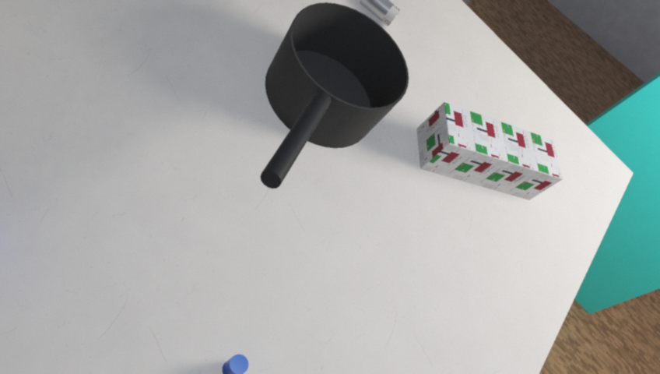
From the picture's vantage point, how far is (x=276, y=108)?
74.0 cm

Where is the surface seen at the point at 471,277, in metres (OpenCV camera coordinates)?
(0.190, 0.122, 0.764)

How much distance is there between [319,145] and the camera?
753 millimetres

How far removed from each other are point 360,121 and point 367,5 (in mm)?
299

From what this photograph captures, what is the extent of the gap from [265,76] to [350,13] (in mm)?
144

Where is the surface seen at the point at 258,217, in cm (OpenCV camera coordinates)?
(-8.3, 3.6, 66.1)

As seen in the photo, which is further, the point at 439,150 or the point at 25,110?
the point at 439,150

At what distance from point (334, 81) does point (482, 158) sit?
237 mm

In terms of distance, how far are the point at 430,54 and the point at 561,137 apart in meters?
0.285

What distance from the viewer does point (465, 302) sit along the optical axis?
0.739 m

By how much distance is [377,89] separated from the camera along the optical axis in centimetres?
81.5

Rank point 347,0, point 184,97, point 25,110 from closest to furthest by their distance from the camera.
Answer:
point 25,110, point 184,97, point 347,0

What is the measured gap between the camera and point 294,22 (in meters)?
0.704

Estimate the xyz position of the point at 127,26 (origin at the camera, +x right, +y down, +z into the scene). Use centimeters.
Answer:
(-25.2, -20.0, 70.7)

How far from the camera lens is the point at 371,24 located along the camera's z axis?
2.555 ft

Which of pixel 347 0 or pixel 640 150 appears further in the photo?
pixel 640 150

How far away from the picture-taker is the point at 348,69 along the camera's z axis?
0.844 meters

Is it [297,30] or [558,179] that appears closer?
[297,30]

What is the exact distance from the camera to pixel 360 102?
2.699ft

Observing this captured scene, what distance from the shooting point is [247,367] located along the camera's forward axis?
21.59 inches

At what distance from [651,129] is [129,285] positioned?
161.5cm

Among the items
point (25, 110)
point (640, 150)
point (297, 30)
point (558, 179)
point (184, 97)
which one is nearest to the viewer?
point (25, 110)

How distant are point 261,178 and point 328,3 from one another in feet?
1.023
